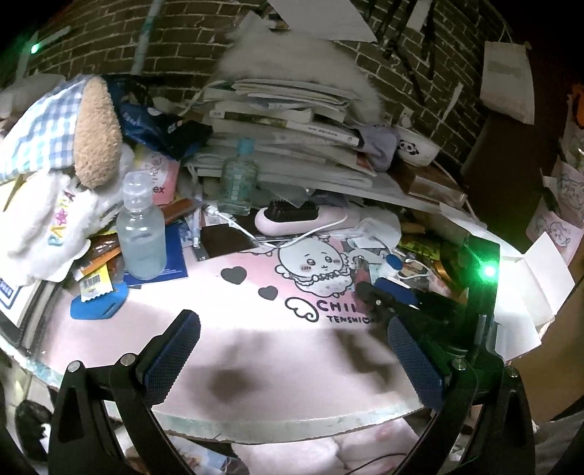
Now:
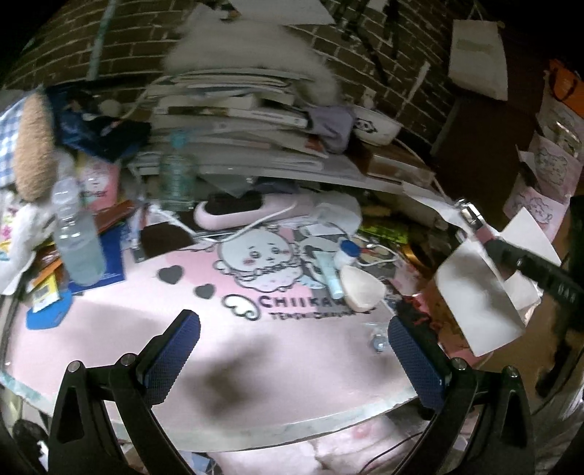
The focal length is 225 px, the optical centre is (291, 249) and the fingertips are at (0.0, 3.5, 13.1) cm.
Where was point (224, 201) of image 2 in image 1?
[285, 210]
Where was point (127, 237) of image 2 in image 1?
[186, 235]
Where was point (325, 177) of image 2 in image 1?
[373, 194]
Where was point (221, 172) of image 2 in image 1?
[281, 181]
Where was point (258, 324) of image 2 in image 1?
[316, 325]
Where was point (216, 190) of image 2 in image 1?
[277, 198]
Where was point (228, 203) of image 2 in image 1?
[288, 212]
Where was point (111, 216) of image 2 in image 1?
[171, 213]
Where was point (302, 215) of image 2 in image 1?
[348, 227]
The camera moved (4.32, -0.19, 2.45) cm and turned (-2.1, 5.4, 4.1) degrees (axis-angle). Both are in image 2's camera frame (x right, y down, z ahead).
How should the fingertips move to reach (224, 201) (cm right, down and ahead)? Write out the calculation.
Same point in image 1: (285, 210)
Lens distortion: too large to triangulate
Depth ≈ 26.9 cm
Right of the camera ≈ -8.4 cm
Down from the camera ≈ -5.9 cm
From the fingertips = (right, down, depth) − fingertips = (-8.4, -5.9, 26.9) − (0.0, 3.5, 13.1) = (-8.4, -9.4, 13.8) cm
Would the fingertips close on that exact spot? no
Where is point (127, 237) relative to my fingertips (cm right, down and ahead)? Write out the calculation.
Same point in image 1: (186, 235)
Lens distortion: too large to triangulate
Depth ≈ 21.5 cm
Right of the camera ≈ -19.5 cm
Down from the camera ≈ -1.4 cm
From the fingertips = (right, down, depth) − fingertips = (-19.5, -1.4, 21.5) − (0.0, 3.5, 13.1) = (-19.5, -4.9, 8.4) cm
Would the fingertips close on that exact spot? no
